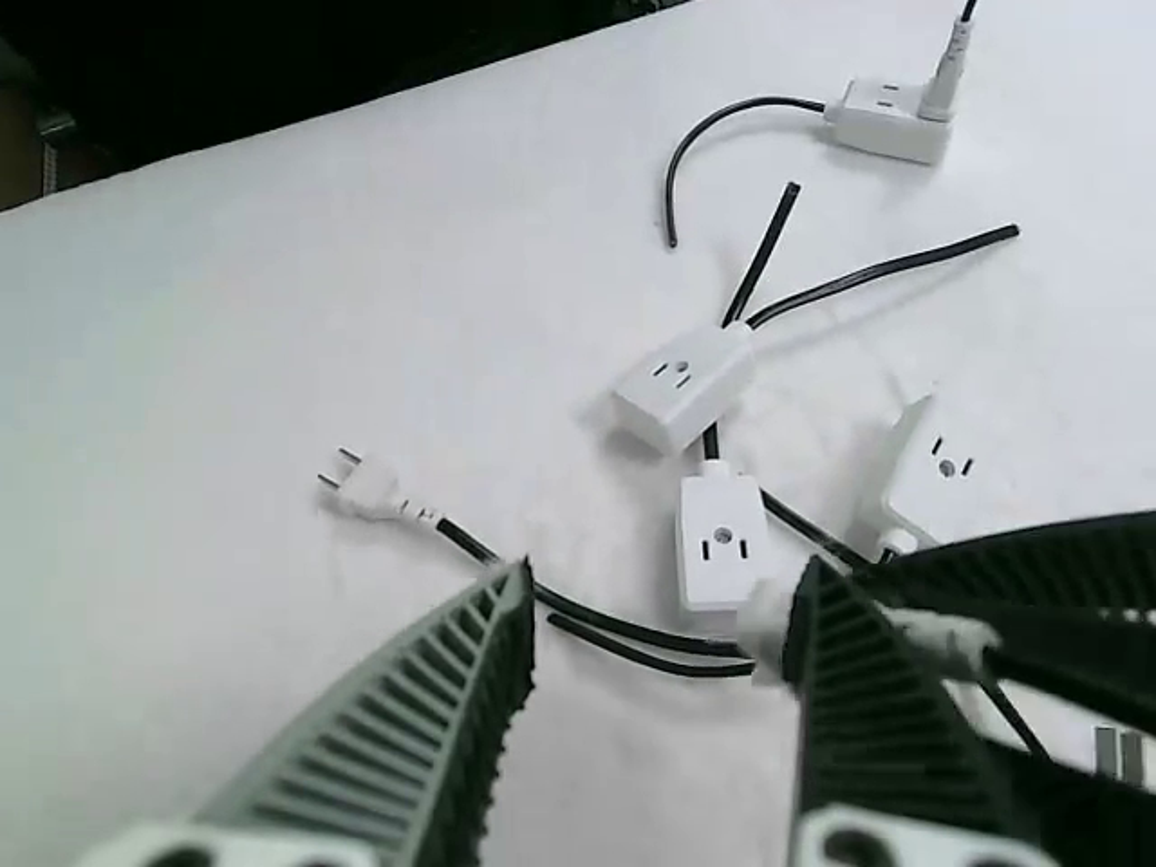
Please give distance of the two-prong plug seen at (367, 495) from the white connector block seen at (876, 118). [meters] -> I'd say 0.236 m.
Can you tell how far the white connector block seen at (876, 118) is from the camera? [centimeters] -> The camera is 31.5 cm from the white connector block seen at (876, 118).
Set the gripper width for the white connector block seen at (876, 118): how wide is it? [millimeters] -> About 46 mm, judging by the image.
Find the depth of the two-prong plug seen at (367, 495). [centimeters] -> It's 26.6 cm away.
